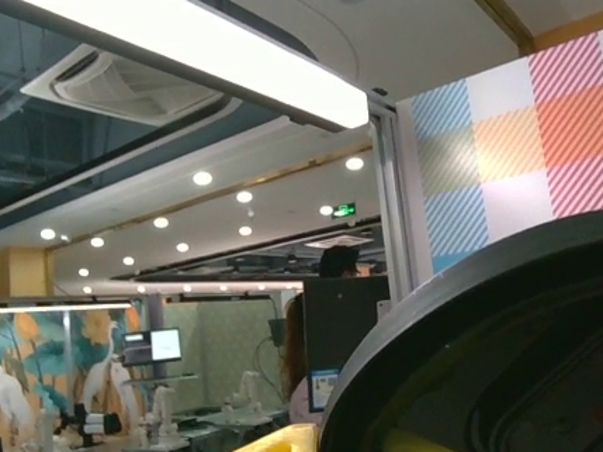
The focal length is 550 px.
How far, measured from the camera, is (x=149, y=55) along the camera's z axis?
1.565ft

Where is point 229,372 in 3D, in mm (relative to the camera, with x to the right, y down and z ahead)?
(-538, 1112, 4198)

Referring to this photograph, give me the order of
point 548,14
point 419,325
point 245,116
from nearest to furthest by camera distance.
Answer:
1. point 419,325
2. point 548,14
3. point 245,116

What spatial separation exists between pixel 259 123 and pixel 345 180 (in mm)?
985

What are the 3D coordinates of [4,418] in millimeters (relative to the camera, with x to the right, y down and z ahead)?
(-1600, 1044, 3039)

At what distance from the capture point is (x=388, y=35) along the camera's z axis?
3.06 m

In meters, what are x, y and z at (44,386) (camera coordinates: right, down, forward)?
(-1.595, 1.000, 3.492)

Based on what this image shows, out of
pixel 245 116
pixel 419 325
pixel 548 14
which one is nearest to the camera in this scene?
pixel 419 325

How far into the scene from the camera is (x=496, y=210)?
718 millimetres

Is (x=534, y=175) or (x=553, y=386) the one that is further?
(x=534, y=175)

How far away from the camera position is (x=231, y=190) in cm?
478.0

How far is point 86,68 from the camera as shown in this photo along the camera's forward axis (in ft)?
10.12

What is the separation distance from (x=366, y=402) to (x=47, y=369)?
3.92m

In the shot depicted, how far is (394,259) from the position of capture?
0.77 meters

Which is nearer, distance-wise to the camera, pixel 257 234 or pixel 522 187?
pixel 522 187

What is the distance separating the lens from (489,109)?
2.387 ft

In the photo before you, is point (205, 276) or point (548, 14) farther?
point (205, 276)

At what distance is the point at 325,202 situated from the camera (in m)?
4.54

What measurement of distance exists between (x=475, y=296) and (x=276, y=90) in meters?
0.54

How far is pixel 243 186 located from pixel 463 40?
7.379 ft

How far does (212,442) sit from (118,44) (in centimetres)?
346.1

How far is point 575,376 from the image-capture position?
92mm

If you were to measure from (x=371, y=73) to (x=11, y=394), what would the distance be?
2.83 meters
